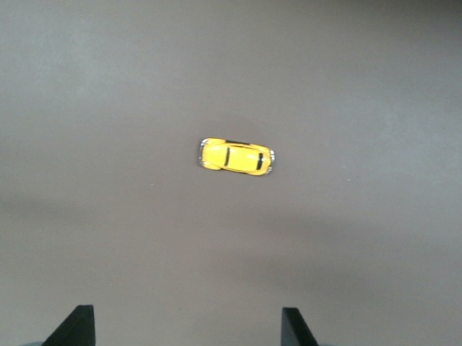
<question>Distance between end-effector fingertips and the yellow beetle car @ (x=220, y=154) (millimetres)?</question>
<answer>344</answer>
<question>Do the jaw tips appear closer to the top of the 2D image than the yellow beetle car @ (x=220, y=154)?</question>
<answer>no</answer>
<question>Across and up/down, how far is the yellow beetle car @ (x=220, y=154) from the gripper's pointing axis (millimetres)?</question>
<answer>right 26 and up 89</answer>
